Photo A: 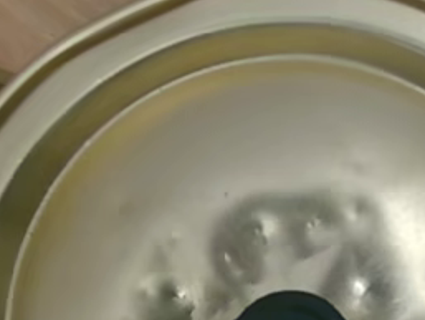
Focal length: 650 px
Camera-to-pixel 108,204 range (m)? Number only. 0.154
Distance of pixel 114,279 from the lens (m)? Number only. 0.150
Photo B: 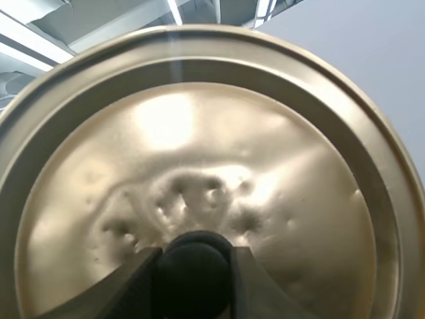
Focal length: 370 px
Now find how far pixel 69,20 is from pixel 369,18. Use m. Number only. 3.191
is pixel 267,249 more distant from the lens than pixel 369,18 No.
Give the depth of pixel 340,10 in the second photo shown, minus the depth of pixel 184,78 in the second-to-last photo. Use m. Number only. 0.339
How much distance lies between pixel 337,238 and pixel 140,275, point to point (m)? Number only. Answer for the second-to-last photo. 0.045
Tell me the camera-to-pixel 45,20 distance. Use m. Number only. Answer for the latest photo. 3.093
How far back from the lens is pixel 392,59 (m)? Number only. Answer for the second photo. 0.464
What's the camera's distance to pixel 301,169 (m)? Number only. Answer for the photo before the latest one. 0.144
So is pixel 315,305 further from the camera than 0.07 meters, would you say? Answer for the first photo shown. Yes.
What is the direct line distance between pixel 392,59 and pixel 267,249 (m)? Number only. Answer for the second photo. 0.423
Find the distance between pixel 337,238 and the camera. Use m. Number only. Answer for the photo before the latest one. 0.138
